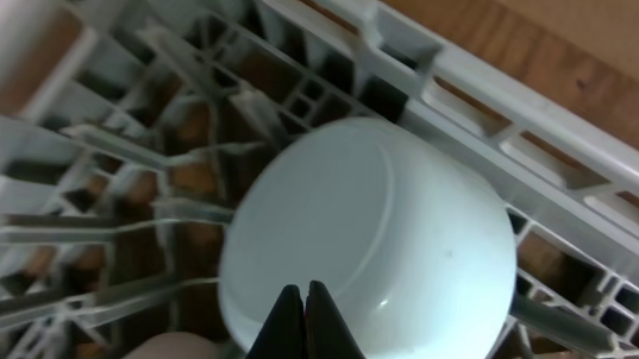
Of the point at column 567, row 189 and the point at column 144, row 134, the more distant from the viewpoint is the point at column 144, row 134.
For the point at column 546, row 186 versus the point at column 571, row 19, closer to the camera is the point at column 546, row 186.
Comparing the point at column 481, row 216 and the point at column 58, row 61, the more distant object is the point at column 58, row 61.
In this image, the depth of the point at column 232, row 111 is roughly 9.3 inches.
